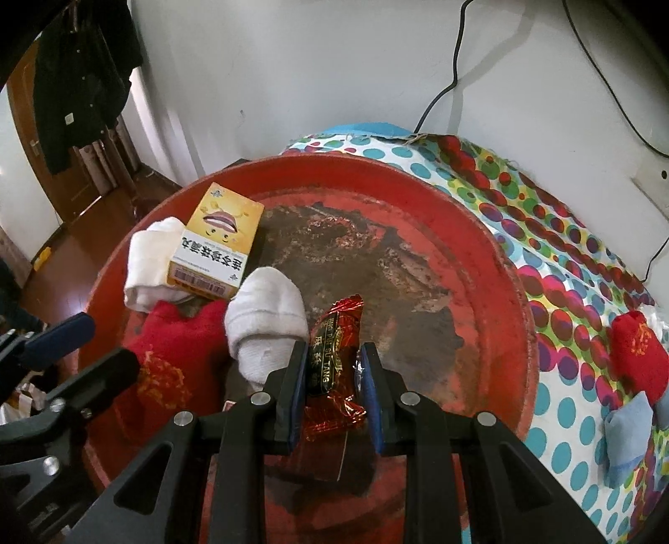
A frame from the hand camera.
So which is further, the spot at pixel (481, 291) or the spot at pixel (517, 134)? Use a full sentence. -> When the spot at pixel (481, 291) and the spot at pixel (517, 134) are compared by camera distance, the farther is the spot at pixel (517, 134).
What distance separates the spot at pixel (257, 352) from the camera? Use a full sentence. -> The depth of the spot at pixel (257, 352) is 4.9 inches.
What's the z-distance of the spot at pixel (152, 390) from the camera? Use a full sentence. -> Seen from the camera, the spot at pixel (152, 390) lies at a depth of 3.7 inches.
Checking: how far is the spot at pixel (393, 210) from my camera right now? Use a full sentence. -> As far as I can tell, the spot at pixel (393, 210) is 9.2 inches from the camera.
